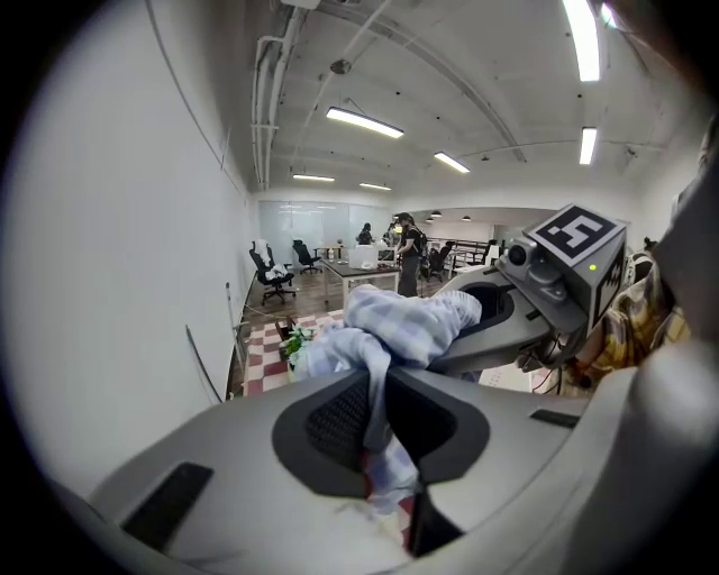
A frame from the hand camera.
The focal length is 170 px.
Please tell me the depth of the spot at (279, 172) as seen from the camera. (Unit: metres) 4.320
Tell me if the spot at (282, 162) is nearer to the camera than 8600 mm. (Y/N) Y
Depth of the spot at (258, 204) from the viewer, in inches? 171.8
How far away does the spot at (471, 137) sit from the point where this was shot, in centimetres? 267.8
